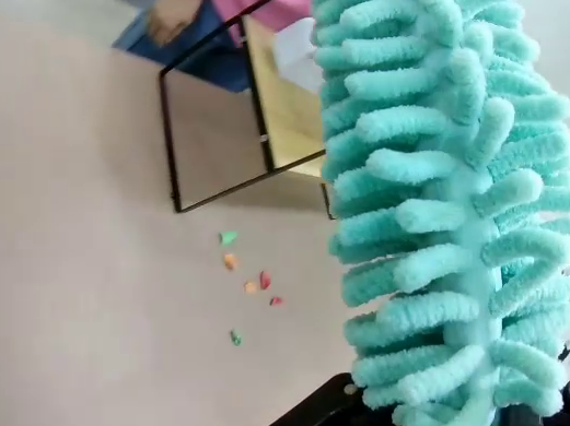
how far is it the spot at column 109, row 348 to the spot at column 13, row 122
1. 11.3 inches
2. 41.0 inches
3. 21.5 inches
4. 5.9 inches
1
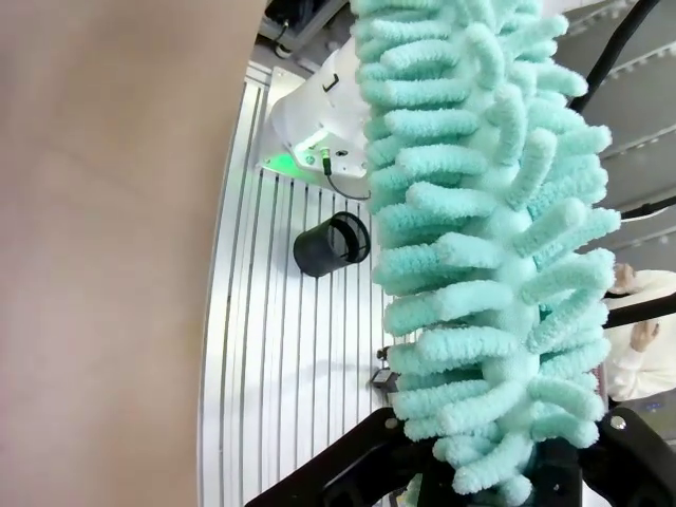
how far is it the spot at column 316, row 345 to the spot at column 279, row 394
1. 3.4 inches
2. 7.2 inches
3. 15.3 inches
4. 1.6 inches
1
